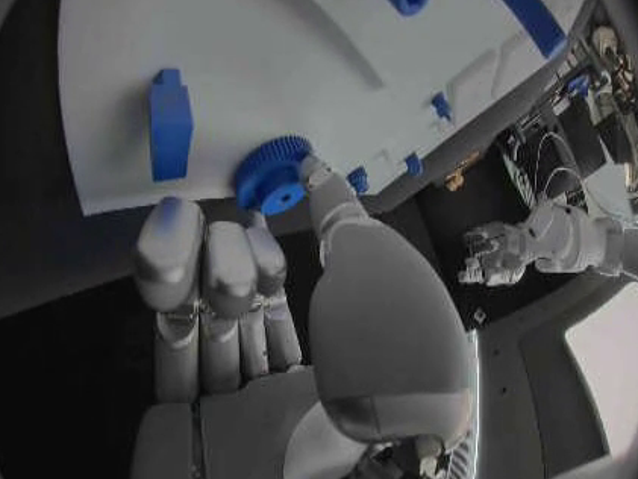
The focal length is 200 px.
the blue block overall length (m): 0.033
